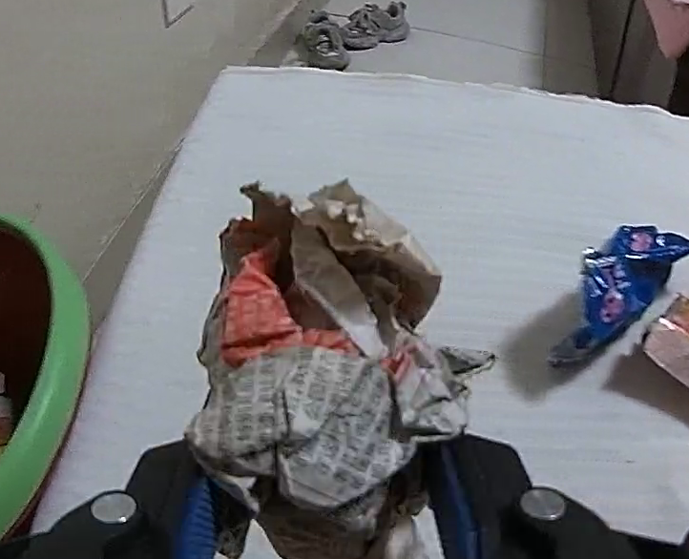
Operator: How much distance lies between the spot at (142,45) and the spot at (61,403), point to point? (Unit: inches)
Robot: 26.1 in
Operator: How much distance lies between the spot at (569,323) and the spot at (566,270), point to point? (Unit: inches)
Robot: 1.5 in
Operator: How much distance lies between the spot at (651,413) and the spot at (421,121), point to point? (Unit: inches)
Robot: 9.9 in
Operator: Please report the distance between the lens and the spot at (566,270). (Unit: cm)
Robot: 33.0 cm
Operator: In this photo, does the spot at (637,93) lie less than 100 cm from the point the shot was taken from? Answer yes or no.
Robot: Yes
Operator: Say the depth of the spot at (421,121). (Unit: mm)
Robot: 407 mm
